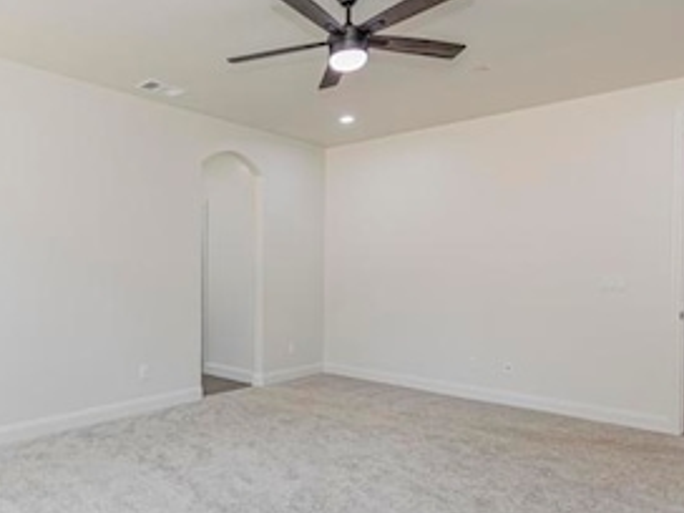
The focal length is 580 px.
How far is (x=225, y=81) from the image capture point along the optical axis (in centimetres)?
437

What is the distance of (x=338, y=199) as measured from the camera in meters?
6.98

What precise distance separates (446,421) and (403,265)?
75.3 inches

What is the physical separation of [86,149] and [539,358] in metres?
4.36

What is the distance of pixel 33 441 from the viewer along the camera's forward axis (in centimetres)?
364

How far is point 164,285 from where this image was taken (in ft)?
16.0

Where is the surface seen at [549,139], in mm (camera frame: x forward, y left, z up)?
(5888, -1647, 1013)

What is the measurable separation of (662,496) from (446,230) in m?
3.07

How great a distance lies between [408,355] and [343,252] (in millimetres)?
1342

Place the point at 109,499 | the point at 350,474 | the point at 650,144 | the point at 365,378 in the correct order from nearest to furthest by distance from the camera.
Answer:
the point at 109,499 < the point at 350,474 < the point at 650,144 < the point at 365,378

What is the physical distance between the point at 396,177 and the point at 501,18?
9.77 ft

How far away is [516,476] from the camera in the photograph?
156 inches

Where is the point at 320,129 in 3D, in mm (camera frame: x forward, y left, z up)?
(6153, 315, 1293)

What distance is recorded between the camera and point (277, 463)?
3.74 m

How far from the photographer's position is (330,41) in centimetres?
302

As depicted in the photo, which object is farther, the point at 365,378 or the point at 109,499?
the point at 365,378

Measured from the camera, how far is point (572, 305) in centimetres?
579

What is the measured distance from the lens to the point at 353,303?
6862 millimetres

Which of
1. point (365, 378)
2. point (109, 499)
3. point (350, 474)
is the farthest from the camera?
point (365, 378)

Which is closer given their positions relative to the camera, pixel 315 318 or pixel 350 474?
pixel 350 474

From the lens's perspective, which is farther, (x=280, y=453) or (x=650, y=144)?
(x=650, y=144)

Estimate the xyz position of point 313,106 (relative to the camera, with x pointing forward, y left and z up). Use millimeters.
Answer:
(5241, 333, 1302)

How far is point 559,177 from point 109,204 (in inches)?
154
